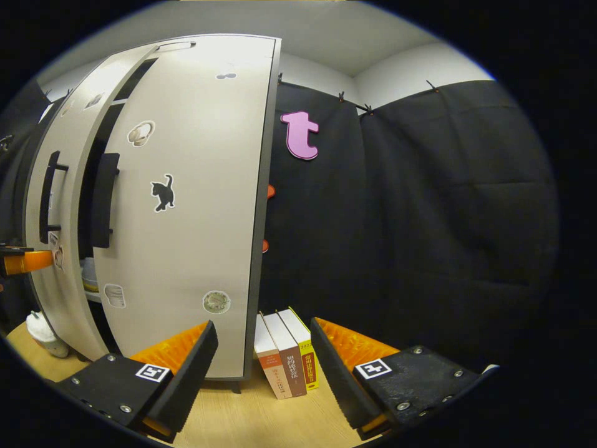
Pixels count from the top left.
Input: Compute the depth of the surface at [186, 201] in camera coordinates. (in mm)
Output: ~290 mm
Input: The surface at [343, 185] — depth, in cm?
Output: ~107.1 cm
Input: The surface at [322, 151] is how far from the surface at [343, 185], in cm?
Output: ~24.0 cm
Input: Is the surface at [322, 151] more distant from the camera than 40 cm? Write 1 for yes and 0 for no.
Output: 1
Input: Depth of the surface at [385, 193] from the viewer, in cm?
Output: ~106.2 cm
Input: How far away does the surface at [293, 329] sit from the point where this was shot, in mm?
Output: ~433 mm
